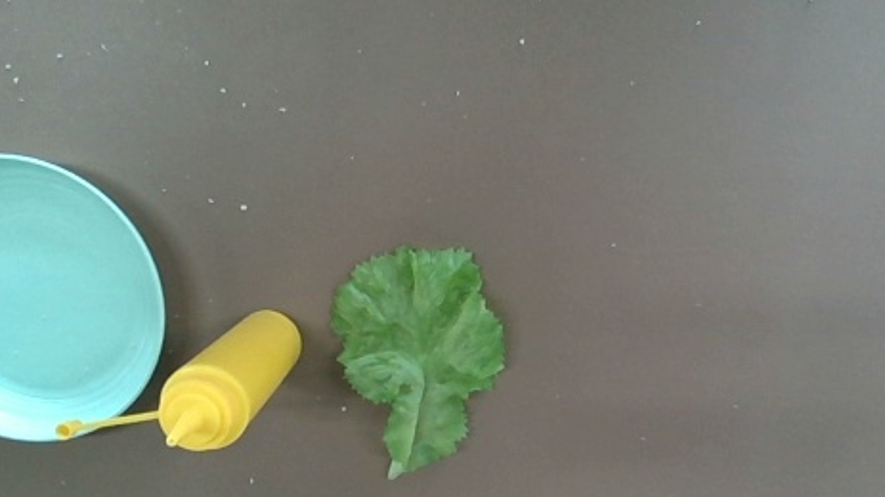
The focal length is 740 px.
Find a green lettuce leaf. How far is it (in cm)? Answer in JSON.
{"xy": [415, 325], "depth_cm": 51.2}
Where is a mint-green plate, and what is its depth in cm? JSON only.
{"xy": [16, 287], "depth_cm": 51.5}
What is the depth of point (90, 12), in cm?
47.5
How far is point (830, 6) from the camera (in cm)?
47.1
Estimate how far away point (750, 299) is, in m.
0.52
